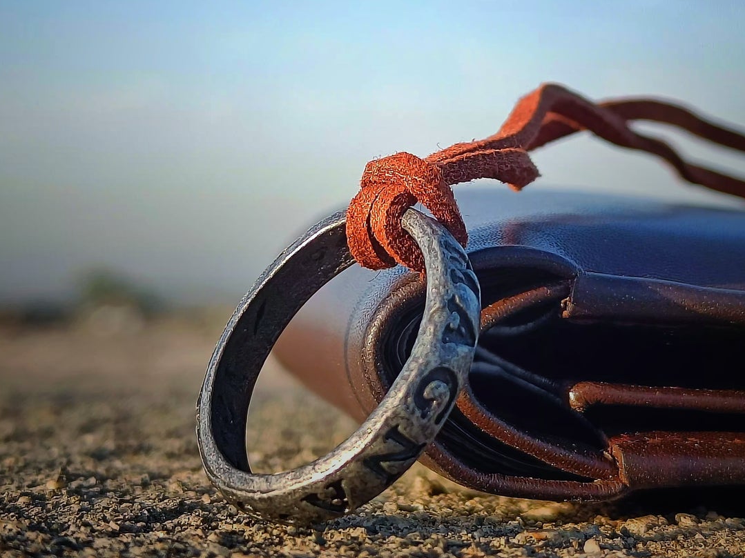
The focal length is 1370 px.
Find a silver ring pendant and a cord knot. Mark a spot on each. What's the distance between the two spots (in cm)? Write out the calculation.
Silver ring pendant: pixel (391, 414), depth ≈ 8.0 cm
Cord knot: pixel (391, 206), depth ≈ 9.3 cm
Gap in the image plane ≈ 1.1 cm
Depth gap = 9.3 - 8.0 = 1.3 cm
Distance = √(gap in the image plane² + depth gap²) = √(1.1² + 1.3²) = 1.7 cm
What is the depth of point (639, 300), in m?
0.092
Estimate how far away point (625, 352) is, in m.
0.100
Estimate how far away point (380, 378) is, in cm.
9.2
